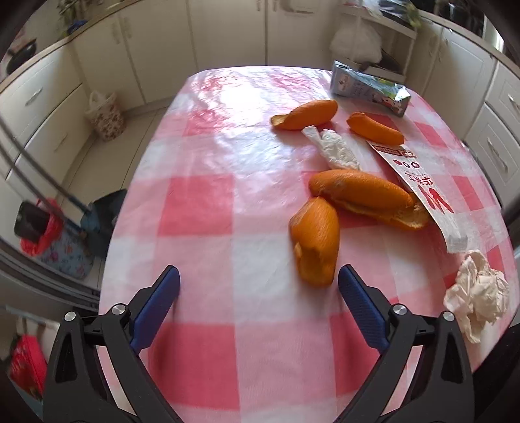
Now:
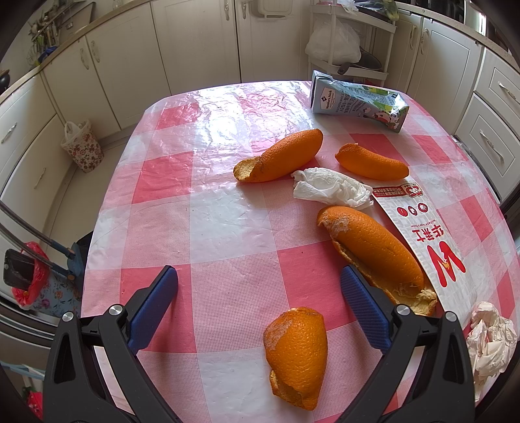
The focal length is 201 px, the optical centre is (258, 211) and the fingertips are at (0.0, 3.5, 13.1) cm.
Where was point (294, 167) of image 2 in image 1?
[315, 122]
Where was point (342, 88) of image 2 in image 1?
[355, 76]
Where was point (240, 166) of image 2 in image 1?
[275, 118]
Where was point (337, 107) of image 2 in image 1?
[351, 90]
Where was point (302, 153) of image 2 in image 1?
[321, 115]
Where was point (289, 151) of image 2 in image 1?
[312, 110]
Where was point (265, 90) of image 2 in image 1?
[293, 73]
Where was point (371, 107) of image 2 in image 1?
[379, 93]
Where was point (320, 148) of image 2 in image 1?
[335, 115]
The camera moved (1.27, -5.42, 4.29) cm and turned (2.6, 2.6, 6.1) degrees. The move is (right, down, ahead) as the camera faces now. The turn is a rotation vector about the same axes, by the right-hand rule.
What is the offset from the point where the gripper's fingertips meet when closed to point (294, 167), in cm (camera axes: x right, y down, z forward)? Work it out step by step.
Match in image 1: (315, 122)
Lens distortion: too large to triangulate
Estimated depth: about 15.2 cm
Right of the camera = (x - centre x) * depth / focal length = (294 - 258) * 15.2 / 201 = 2.7 cm
Down from the camera = (y - centre y) * depth / focal length = (167 - 211) * 15.2 / 201 = -3.3 cm
From the fingertips = (right, down, depth) - fingertips = (2.7, -3.3, 15.2) - (0.0, 3.5, 13.1) = (2.7, -6.8, 2.1) cm
Would the fingertips close on that exact spot? no
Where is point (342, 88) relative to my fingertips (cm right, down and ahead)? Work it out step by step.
Match in image 1: (355, 76)
Lens distortion: too large to triangulate
Estimated depth: about 17.8 cm
Right of the camera: about 9.3 cm
Down from the camera: about -13.6 cm
From the fingertips = (right, down, depth) - fingertips = (9.3, -13.6, 17.8) - (0.0, 3.5, 13.1) = (9.3, -17.1, 4.7) cm
Would the fingertips close on that exact spot? no
